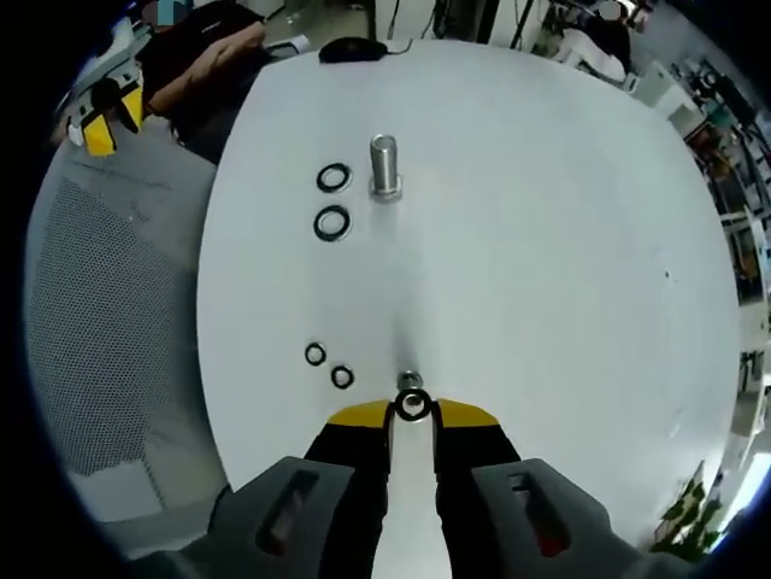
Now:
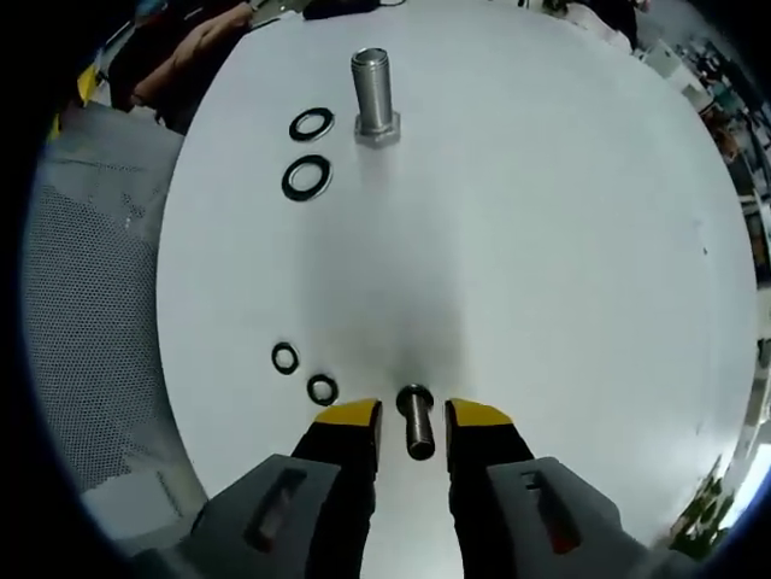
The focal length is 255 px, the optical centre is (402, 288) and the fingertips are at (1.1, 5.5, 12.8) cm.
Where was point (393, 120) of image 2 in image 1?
[398, 181]
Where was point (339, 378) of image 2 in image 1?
[355, 369]
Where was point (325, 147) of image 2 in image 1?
[346, 199]
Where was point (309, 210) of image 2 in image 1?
[334, 248]
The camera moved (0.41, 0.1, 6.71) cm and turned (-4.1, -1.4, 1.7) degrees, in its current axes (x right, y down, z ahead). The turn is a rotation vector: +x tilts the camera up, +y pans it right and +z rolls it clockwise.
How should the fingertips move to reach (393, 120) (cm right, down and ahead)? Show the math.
Match in image 1: (398, 181)
Lens distortion: too large to triangulate
Estimated depth ≈ 13.7 cm
Right of the camera ≈ -0.6 cm
Down from the camera ≈ -10.7 cm
Offset = (right, down, depth) − fingertips = (-0.6, -10.7, 13.7) − (1.1, 5.5, 12.8) = (-1.7, -16.2, 0.9) cm
Is that point where the fingertips would close? no
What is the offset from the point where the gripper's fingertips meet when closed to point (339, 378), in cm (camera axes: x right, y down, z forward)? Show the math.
Match in image 1: (355, 369)
Lens distortion: small
Corrected for the turn = (355, 369) rotated by (4.1, 1.4, -1.7) degrees = (364, 350)
Shift in y = 350 − 378 = -28 px
Pixels from centre = 350 − 288 = 62 px
Depth = (focal length × move down − pixels from centre × move ahead) ÷ shift = (255 × 0.1 − 62 × 6.71) ÷ (-28) = (25.5 − 416.02) ÷ (-28) = -390.52 ÷ (-28) = 13.9 cm
Right of the camera ≈ -3.7 cm
Down from the camera ≈ 5.3 cm
Offset = (right, down, depth) − fingertips = (-3.7, 5.3, 13.9) − (1.1, 5.5, 12.8) = (-4.8, -0.2, 1.1) cm
Is that point where the fingertips would close? maybe
